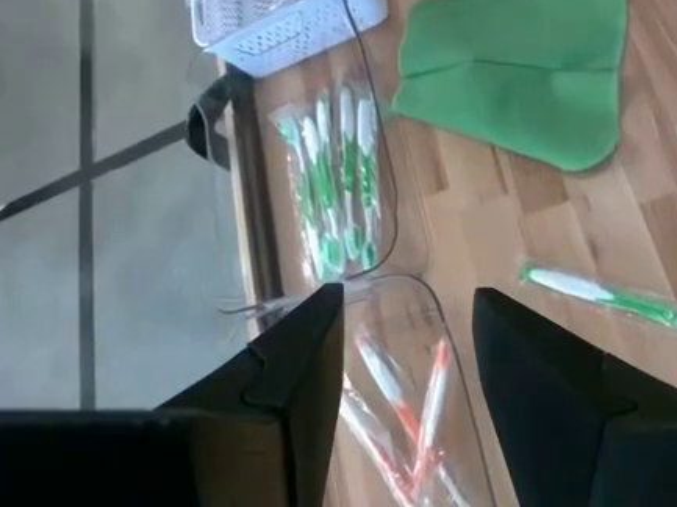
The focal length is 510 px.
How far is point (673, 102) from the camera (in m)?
0.39
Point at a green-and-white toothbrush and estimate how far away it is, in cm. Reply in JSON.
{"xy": [288, 124], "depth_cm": 52.2}
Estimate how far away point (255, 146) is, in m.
0.54
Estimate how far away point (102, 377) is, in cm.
168.3
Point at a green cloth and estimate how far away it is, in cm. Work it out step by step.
Pixel: (513, 44)
Endpoints: (399, 59), (619, 75)
Apparent size = sqrt((619 - 399)**2 + (75 - 59)**2) = 221 px
Actual size ~ 19.3 cm
Distance = focal length * actual size / apparent size = 510 * 19.3 / 221 = 44.5 cm
